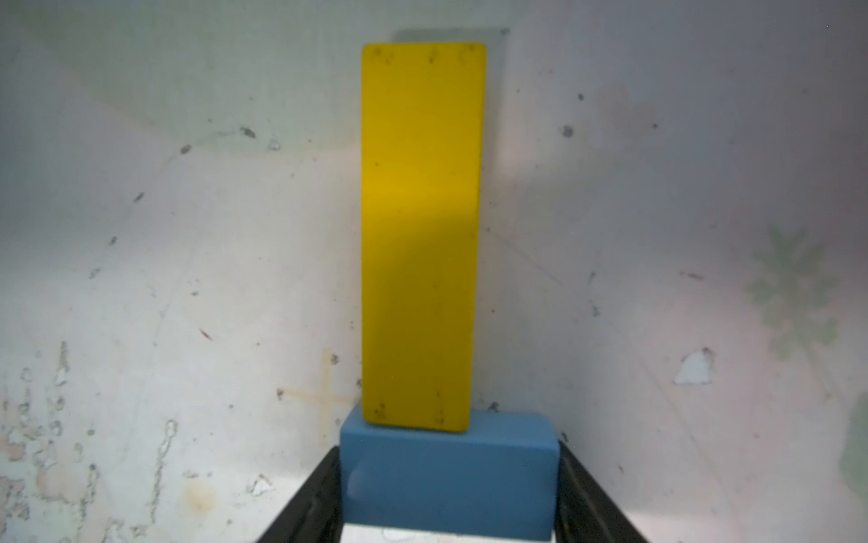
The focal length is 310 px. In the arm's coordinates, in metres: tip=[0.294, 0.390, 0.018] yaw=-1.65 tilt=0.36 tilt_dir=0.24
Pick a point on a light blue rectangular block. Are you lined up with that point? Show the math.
Light blue rectangular block: at (445, 488)
Going straight down, the gripper lands at: (437, 452)
Error right in the picture ≈ 0.004 m
Error up in the picture ≈ 0.001 m
Picture right, in the arm's axes = (cos(yaw), sin(yaw)) = (cos(-1.65), sin(-1.65)) = (-0.079, -0.997)
Picture up, in the arm's axes = (-sin(yaw), cos(yaw)) = (0.997, -0.079)
Move = error right × picture right + error up × picture up = 0.004 × (-0.079, -0.997) + 0.001 × (0.997, -0.079) = (0.001, -0.004) m
Goal = tip + move = (0.294, 0.390) + (0.001, -0.004) = (0.295, 0.386) m
Distance to move = √(0.001² + (-0.004)²) = 0.004 m
Lined up (within 0.02 m)? 0.004 < 0.02, so yes
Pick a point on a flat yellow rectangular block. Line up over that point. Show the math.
Flat yellow rectangular block: at (423, 235)
Going straight down, the gripper lands at: (437, 452)
Error right in the picture ≈ -0.003 m
Error up in the picture ≈ 0.063 m
Picture right, in the arm's axes = (cos(yaw), sin(yaw)) = (cos(-1.65), sin(-1.65)) = (-0.079, -0.997)
Picture up, in the arm's axes = (-sin(yaw), cos(yaw)) = (0.997, -0.079)
Move = error right × picture right + error up × picture up = -0.003 × (-0.079, -0.997) + 0.063 × (0.997, -0.079) = (0.063, -0.002) m
Goal = tip + move = (0.294, 0.390) + (0.063, -0.002) = (0.357, 0.388) m
Distance to move = √(0.063² + (-0.002)²) = 0.063 m
Lined up before the move (within 0.02 m)? 0.063 ≥ 0.02, so no
